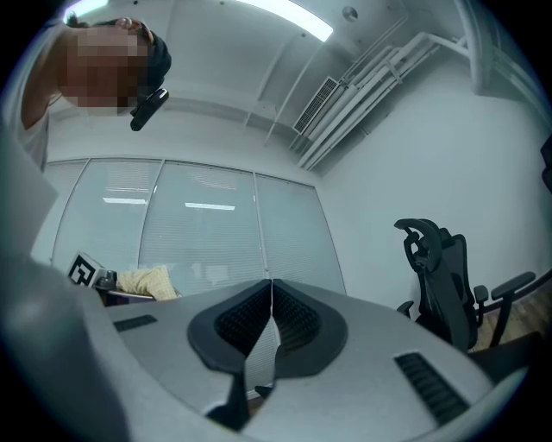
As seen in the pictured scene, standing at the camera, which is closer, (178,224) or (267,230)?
(178,224)

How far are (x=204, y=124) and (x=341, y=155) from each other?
2.36 metres

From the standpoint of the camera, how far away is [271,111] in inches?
70.36

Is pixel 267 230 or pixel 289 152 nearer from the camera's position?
pixel 267 230

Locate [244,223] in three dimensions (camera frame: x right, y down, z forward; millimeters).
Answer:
(-328, 39, 1318)

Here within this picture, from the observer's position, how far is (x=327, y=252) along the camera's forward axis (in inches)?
66.08

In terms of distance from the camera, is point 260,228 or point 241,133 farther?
point 241,133

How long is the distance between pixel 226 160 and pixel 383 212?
2.13m

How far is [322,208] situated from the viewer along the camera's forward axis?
6.720 ft

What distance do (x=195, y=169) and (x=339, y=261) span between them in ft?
7.26

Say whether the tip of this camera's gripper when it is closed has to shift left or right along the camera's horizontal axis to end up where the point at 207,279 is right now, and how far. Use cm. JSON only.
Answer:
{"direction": "left", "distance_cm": 55.7}

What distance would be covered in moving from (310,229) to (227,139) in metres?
1.82

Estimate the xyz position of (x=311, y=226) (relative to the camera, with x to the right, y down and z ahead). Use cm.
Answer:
(48.7, 10.0, 175.2)

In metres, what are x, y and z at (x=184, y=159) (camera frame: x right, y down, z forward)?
(-1.075, -0.701, 1.255)

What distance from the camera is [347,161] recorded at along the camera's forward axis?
1915 mm

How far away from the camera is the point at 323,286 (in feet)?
4.61

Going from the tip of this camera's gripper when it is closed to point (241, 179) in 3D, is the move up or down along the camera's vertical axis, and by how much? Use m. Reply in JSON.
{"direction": "up", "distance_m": 0.541}

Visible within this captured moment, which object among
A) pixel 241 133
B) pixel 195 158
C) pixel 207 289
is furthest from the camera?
pixel 241 133

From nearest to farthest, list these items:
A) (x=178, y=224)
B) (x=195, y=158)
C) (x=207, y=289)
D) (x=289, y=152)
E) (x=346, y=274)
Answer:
(x=207, y=289), (x=178, y=224), (x=195, y=158), (x=346, y=274), (x=289, y=152)

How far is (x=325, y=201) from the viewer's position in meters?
2.15

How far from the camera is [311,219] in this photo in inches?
71.48

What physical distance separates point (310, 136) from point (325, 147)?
0.997 feet

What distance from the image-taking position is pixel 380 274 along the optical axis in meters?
1.28

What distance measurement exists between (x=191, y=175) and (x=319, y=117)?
1.88 m

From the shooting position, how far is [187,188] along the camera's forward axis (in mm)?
1176

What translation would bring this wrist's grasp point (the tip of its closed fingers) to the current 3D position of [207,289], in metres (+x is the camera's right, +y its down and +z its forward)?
(-0.547, 0.512, 0.796)

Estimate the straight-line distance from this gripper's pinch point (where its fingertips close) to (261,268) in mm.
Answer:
1170
